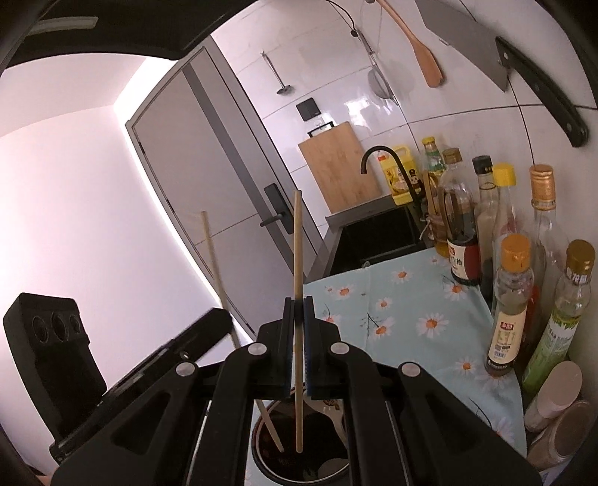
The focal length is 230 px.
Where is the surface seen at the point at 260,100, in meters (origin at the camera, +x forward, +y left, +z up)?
(0.925, 0.171, 0.706)

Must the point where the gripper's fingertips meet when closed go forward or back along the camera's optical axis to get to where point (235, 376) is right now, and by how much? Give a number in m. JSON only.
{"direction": "back", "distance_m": 0.066}

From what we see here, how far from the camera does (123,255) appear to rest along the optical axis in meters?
1.12

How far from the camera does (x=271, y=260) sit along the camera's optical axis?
136.9 centimetres

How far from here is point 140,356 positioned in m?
1.03

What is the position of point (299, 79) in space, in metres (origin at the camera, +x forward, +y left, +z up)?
(0.828, -0.013, 0.757)

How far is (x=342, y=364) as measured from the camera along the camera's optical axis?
0.234 ft

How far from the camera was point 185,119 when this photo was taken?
1.08 m

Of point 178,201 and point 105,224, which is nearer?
point 105,224

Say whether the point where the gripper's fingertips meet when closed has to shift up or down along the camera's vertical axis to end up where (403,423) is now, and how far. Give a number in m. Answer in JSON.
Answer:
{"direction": "down", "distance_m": 0.017}

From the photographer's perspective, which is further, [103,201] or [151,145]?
[151,145]

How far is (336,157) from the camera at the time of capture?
3.107ft

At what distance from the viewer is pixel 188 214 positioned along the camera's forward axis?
1.38 metres

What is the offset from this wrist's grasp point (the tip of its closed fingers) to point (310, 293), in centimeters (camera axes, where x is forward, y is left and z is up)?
(52.2, -3.9, -9.3)

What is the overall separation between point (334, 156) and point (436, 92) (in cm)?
62.6

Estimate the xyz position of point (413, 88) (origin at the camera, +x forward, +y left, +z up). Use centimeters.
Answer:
(46.7, -33.1, 45.2)

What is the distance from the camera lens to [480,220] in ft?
0.87

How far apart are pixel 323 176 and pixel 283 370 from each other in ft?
3.31

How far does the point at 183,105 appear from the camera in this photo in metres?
1.04

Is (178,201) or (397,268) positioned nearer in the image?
(397,268)

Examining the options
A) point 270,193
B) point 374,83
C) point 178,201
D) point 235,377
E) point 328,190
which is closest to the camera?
point 235,377

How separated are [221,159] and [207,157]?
0.318 feet

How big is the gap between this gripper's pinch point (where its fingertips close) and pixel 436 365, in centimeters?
29.1

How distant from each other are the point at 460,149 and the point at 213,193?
1.23 m

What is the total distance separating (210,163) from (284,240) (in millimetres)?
613

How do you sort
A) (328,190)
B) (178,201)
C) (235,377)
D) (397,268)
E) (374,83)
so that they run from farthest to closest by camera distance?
(178,201) → (328,190) → (374,83) → (397,268) → (235,377)

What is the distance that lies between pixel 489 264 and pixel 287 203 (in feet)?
3.24
